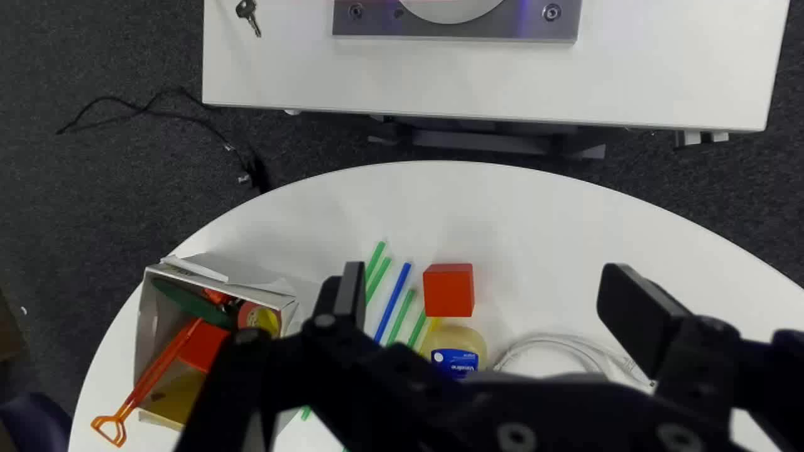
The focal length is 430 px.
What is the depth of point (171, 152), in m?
1.440
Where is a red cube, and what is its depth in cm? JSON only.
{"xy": [449, 292], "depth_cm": 45.4}
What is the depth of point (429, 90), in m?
0.489
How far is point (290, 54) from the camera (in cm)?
52.6
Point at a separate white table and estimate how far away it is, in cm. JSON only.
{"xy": [502, 81], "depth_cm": 46.9}
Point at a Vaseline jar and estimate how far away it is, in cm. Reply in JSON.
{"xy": [455, 356], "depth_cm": 46.7}
